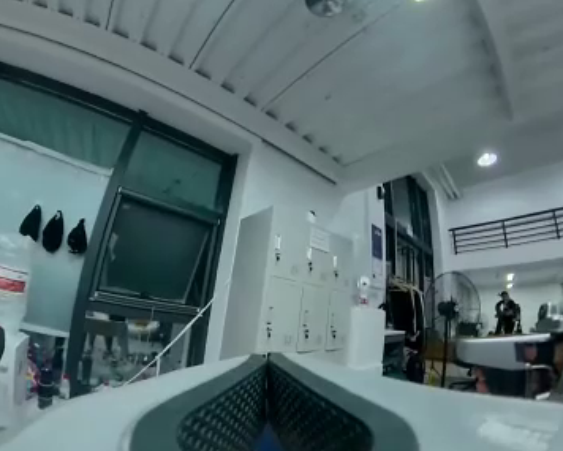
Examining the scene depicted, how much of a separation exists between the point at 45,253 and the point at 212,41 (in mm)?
1915

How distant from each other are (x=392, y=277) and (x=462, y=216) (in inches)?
150.65

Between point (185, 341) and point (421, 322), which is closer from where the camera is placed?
point (185, 341)

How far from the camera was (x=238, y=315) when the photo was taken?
4.859 feet

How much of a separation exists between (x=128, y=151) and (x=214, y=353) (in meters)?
1.69

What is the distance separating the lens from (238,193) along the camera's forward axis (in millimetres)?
2043

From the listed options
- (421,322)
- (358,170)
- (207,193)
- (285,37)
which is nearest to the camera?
(285,37)

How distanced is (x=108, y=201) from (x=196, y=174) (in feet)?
2.96

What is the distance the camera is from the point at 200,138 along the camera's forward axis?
6.919 ft

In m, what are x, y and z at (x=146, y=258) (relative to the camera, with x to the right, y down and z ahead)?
(-1.104, 0.267, 1.775)

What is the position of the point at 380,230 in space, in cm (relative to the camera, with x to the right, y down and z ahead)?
(146.6, 6.3, 342.5)

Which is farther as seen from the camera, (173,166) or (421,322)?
(421,322)

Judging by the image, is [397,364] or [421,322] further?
[421,322]

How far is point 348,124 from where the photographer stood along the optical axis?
7.238 feet

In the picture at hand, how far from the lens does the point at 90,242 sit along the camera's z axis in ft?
4.39

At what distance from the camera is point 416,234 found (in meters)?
5.20

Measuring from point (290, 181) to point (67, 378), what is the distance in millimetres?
2395

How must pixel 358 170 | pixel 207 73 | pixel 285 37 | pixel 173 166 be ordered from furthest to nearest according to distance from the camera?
pixel 358 170 > pixel 173 166 > pixel 207 73 > pixel 285 37

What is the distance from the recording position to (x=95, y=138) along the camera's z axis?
1.59m

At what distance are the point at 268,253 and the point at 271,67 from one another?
4.724 ft

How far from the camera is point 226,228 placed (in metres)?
2.00

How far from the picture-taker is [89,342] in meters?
1.33

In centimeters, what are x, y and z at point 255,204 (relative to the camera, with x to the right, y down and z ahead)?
(-22.1, -17.6, 201.5)
